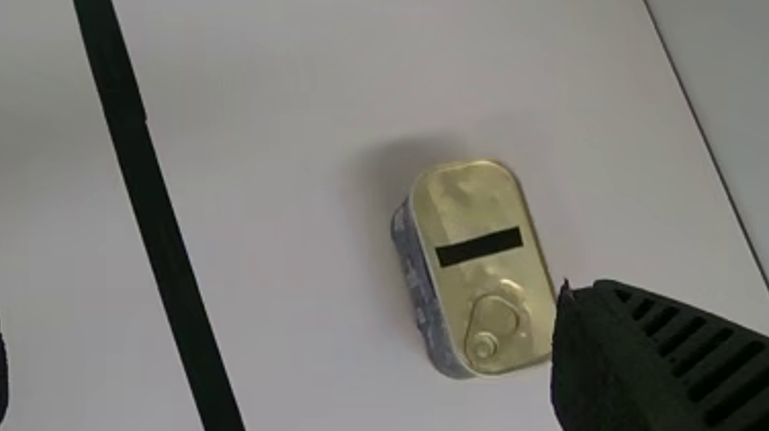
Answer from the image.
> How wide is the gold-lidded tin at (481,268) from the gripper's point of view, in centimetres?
Probably around 6.7 cm.
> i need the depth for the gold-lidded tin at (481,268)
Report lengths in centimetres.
Approximately 37.0 cm.
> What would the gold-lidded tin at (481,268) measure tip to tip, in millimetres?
It measures roughly 99 mm.
